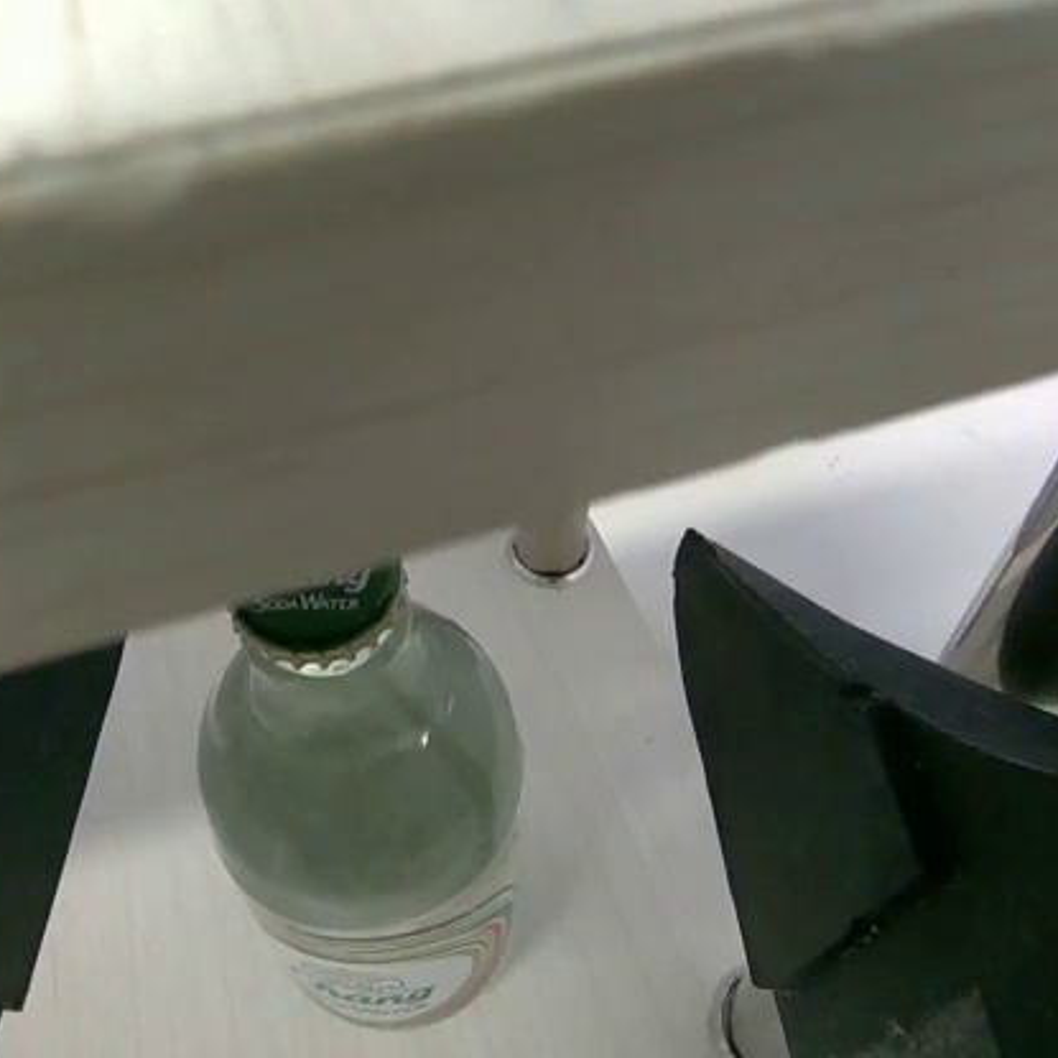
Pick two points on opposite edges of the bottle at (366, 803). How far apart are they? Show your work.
Physical size: about 6.0 cm
Edge pixels: (221, 849), (520, 756)
Size in pixels = sqrt((520 - 221)^2 + (849 - 756)^2) = 313 px
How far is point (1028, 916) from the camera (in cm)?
5.9
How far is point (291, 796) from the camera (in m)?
0.18
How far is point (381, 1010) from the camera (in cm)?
22.5
